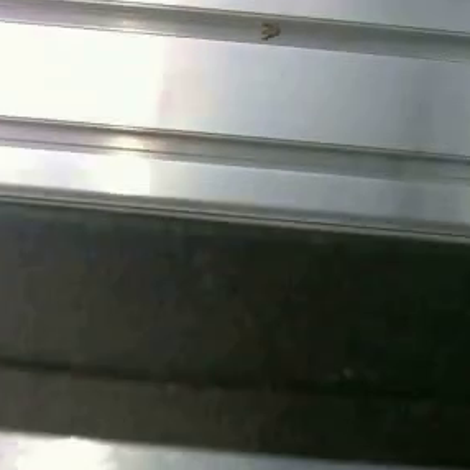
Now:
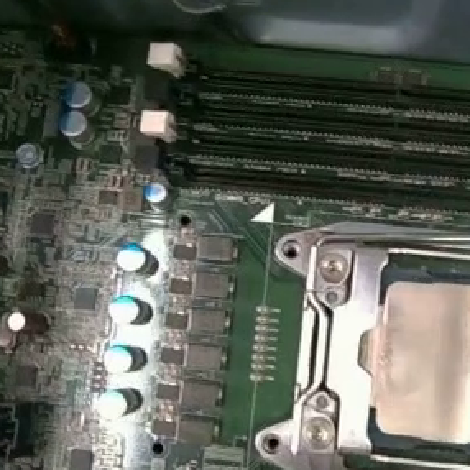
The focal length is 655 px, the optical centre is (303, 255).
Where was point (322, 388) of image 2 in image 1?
out of view
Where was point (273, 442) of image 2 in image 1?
out of view
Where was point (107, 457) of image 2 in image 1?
out of view
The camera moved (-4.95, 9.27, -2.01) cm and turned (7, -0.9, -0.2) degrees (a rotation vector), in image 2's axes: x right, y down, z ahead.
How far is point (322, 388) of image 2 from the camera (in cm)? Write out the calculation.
Match in image 1: out of view, so can't triangulate
Depth by eye: about 18.3 cm
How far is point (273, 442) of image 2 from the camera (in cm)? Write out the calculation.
Match in image 1: out of view, so can't triangulate
Depth by eye: about 18.5 cm
